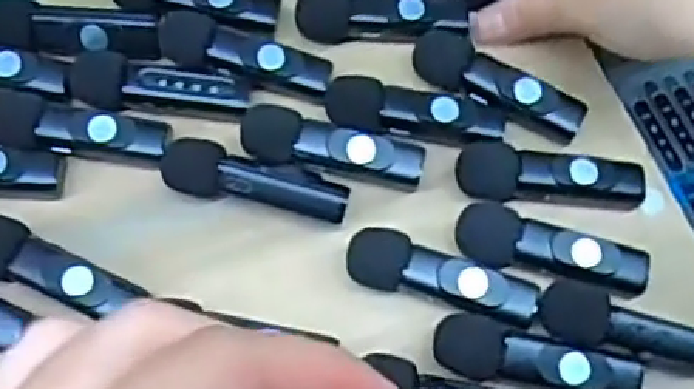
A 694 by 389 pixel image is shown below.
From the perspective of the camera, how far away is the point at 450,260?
29.3 cm

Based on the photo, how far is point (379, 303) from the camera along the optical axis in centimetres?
29.5

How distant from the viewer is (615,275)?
0.971 feet

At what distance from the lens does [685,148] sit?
34.9 cm

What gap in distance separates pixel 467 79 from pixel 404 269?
2.98 inches

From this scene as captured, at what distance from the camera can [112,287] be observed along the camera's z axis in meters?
0.289

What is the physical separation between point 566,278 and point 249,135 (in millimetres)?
117

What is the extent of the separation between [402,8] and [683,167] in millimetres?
124

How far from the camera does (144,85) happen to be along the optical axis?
317mm

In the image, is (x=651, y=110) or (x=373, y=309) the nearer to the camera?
(x=373, y=309)

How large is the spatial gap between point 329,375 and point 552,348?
0.159 meters

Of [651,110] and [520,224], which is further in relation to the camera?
[651,110]

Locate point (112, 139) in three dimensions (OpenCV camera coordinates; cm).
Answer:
(-8.0, -1.9, 30.8)

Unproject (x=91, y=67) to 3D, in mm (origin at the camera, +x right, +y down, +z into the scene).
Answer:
(-91, -45, 319)

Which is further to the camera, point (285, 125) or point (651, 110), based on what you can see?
point (651, 110)

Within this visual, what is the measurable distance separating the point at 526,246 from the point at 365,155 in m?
0.061

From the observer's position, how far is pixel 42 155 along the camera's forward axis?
307 mm

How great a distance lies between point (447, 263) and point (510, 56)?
9.4 cm

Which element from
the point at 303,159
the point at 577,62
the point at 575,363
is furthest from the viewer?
the point at 577,62

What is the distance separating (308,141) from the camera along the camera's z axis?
0.309 meters

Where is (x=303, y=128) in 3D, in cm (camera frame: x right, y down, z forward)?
(-1.5, -2.3, 31.0)

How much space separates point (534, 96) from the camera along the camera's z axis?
0.318 meters

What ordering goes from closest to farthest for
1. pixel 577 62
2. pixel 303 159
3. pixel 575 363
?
pixel 575 363 → pixel 303 159 → pixel 577 62
